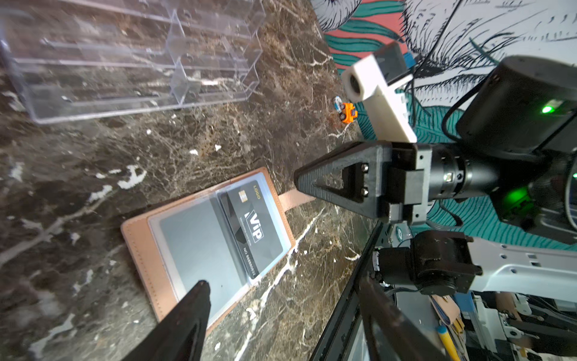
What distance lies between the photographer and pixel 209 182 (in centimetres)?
20.7

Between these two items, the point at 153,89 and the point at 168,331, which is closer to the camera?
the point at 168,331

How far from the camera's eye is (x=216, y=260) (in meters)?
0.183

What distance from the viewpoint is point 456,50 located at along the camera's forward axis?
0.480 meters

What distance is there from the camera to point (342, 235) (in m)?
0.362

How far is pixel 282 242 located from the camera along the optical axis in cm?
24.4

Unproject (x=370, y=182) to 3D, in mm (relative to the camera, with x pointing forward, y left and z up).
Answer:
(185, -80, -6)

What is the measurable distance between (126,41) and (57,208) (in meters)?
0.146

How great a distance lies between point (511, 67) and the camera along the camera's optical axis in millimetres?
148

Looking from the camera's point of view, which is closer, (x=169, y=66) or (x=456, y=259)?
(x=169, y=66)

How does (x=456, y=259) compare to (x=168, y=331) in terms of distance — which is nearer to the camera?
(x=168, y=331)

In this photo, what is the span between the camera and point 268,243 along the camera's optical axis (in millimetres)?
228

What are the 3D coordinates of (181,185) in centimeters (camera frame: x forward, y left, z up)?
(18.7, 9.4, -0.9)

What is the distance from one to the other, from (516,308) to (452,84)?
42.60 inches

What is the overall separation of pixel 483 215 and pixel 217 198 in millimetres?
691

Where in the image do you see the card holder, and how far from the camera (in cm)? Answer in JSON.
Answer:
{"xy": [137, 246], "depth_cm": 13.9}

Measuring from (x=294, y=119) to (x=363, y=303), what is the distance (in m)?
0.297

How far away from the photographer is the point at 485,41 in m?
0.448
